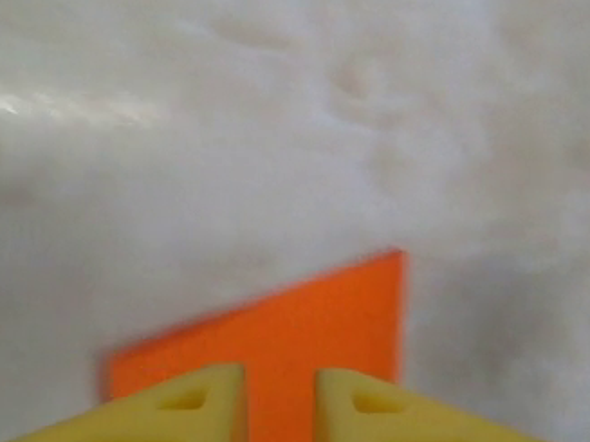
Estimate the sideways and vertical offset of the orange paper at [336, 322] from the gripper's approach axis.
15 mm right / 52 mm down
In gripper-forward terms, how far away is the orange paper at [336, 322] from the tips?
~77 mm
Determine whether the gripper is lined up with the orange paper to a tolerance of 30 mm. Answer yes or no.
No
